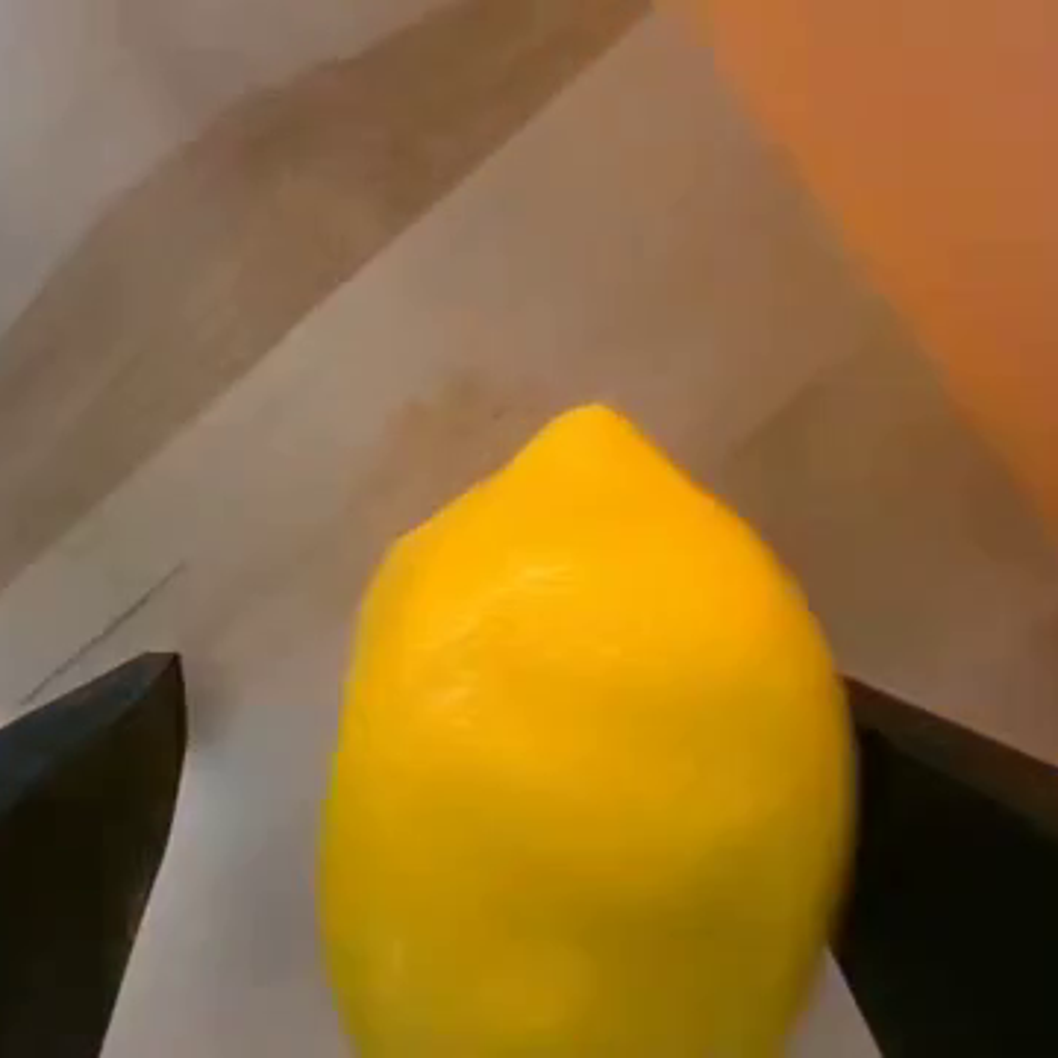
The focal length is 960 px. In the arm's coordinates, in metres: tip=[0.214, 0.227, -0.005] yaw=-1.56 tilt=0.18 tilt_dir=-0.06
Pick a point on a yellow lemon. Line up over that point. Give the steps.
Yellow lemon: pixel (592, 736)
Where the gripper would land: (479, 703)
Gap right in the image ≈ 0.005 m
Gap up in the image ≈ 0.010 m (as if seen from straight overhead; perspective puts the point's pixel below the landing spot)
Image right, in the arm's axes = (cos(yaw), sin(yaw)) = (cos(-1.56), sin(-1.56)) = (0.011, -1.000)
Image up, in the arm's axes = (-sin(yaw), cos(yaw)) = (1.000, 0.011)
Move = gap right × image right + gap up × image up = 0.005 × (0.011, -1.000) + 0.010 × (1.000, 0.011) = (0.010, -0.005) m
Target = tip + move = (0.214, 0.227) + (0.010, -0.005) = (0.224, 0.222) m
Distance to move = √(0.010² + (-0.005)²) = 0.011 m
Already lined up (within 0.02 m)? 0.011 < 0.02, so yes
